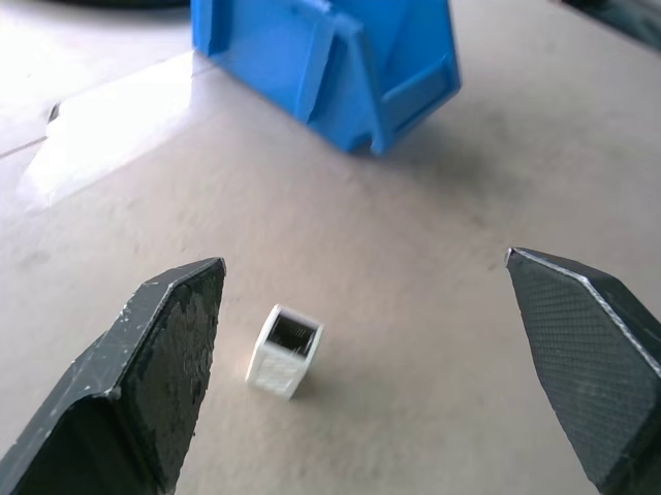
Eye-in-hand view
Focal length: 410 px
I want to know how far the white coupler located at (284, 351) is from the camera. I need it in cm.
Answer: 13.1 cm
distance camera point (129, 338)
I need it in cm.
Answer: 6.3 cm
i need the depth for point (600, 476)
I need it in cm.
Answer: 6.8 cm
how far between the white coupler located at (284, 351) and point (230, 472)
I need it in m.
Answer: 0.046 m
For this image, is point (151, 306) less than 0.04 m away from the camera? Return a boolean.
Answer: false
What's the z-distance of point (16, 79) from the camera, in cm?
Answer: 22.2 cm
